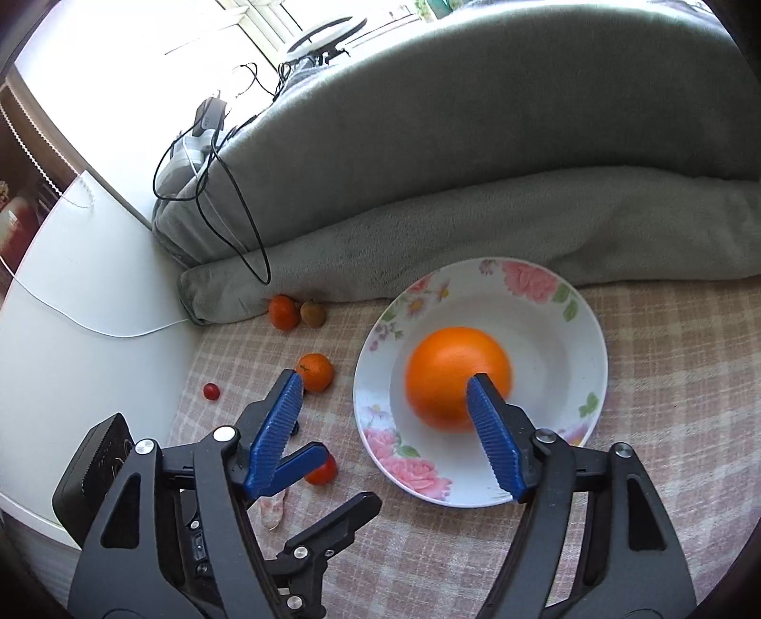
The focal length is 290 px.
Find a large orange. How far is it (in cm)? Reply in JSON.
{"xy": [452, 376], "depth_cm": 14.9}
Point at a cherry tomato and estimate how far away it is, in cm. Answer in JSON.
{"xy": [211, 392], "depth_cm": 35.1}
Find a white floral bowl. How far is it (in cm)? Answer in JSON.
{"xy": [538, 281], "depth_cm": 19.2}
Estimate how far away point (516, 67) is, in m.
0.12
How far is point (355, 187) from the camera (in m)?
0.25
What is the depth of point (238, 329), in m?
0.42
